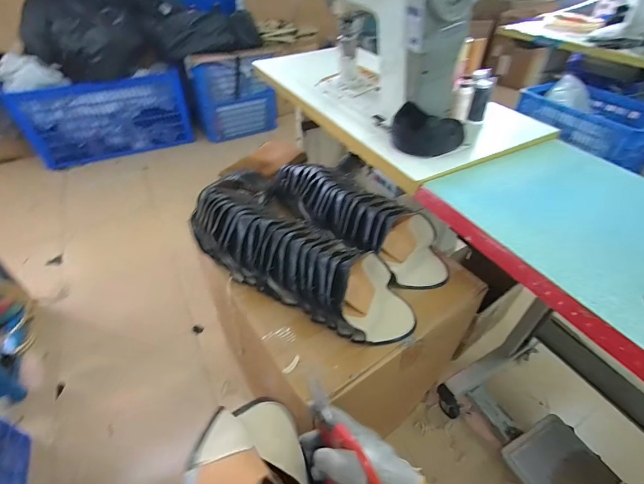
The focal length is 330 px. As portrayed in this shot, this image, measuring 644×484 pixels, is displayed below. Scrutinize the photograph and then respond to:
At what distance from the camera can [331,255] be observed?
2.221 feet

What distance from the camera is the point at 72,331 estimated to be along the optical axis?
1365 mm

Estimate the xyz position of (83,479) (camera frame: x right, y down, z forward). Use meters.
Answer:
(-0.718, 0.713, 0.994)

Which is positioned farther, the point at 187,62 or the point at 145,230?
the point at 187,62

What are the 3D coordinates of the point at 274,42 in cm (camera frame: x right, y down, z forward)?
(-35.3, -147.2, 243.7)

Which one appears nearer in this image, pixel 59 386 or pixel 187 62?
pixel 59 386

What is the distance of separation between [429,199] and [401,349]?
364 millimetres

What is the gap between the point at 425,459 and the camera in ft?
3.528

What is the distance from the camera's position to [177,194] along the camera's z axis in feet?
6.069

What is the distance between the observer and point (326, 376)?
61.0 centimetres

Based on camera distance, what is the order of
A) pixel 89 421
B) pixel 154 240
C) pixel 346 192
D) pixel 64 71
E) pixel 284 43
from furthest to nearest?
pixel 284 43 > pixel 64 71 > pixel 154 240 > pixel 89 421 > pixel 346 192

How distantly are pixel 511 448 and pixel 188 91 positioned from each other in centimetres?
262.2

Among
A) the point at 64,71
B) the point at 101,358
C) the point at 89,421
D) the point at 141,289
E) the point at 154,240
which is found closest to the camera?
the point at 89,421

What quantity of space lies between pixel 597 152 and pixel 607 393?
106.4cm

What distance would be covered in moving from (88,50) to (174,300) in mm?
1607

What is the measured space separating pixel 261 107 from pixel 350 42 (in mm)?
1509

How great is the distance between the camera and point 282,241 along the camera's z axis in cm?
71.1

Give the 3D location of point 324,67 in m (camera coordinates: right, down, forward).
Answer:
(0.013, -0.872, 1.655)

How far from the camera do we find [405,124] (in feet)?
2.889

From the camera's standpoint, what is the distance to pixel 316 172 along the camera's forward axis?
92.2 centimetres

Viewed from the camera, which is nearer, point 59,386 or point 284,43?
point 59,386

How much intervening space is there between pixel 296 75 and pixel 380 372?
1556 mm

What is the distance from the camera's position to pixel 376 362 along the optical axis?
0.629m
